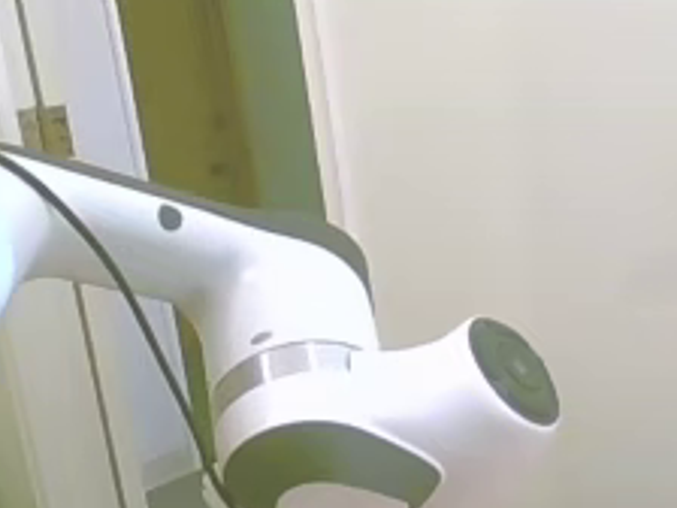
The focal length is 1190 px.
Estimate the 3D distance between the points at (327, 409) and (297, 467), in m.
0.031
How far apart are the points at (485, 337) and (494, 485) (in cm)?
8.0
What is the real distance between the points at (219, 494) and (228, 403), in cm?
19.4
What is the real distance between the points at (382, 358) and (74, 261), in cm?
15.8
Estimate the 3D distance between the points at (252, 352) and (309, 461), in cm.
6.7
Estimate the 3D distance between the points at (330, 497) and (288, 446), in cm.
3.7
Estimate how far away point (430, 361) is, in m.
0.600
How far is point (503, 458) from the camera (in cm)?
61.6
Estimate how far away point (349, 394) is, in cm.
57.9
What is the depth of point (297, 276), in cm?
62.1
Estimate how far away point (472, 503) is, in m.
0.639
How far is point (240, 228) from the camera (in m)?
0.627
